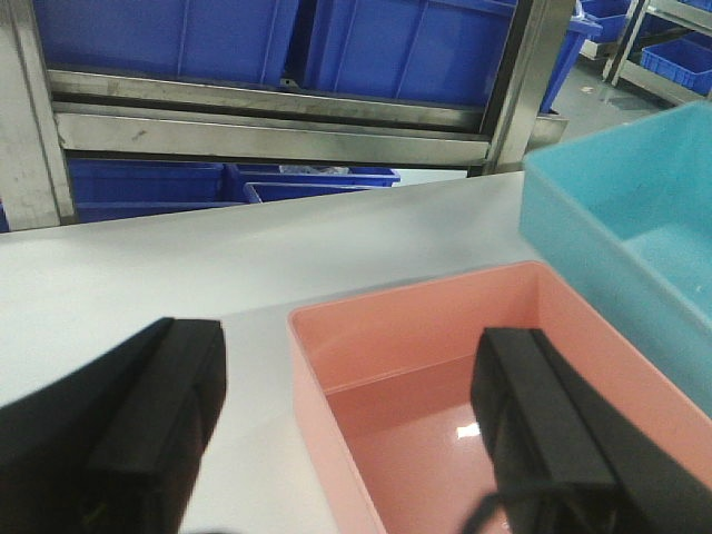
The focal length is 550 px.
Comparing point (476,99) with point (398,265), the object at greater depth is point (476,99).
Comparing point (490,186) with point (463,442), the object at greater depth is point (490,186).
Comparing point (53,225) with point (693,198), the object at greater depth is point (693,198).
The Euclidean distance from point (398,265) to point (693,198) measures 40 cm.
From the viewpoint of this photo, point (551,248) is 58 cm away.
From point (490,186) to point (53,225) it is 56 cm.
The Euclidean distance from point (463,442) to point (551,248) measures 25 cm.
